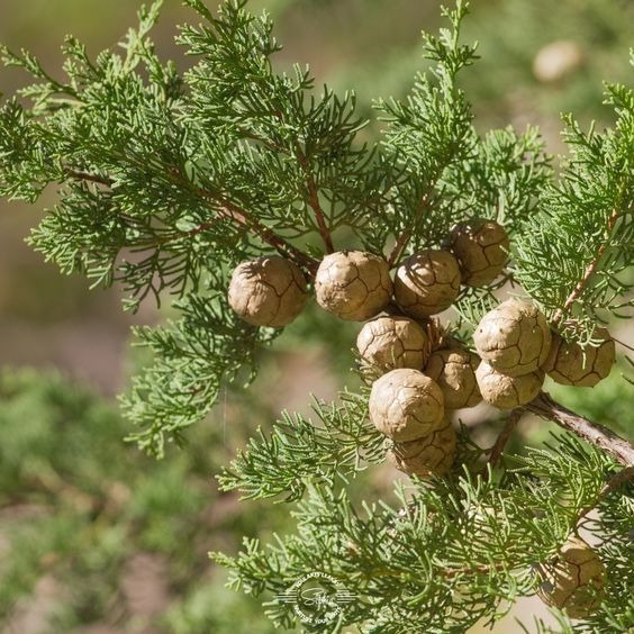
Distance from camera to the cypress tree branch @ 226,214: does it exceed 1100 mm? no
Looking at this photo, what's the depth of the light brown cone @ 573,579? around 514 mm
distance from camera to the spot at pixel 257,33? around 548 mm
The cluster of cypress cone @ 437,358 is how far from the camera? around 541 mm
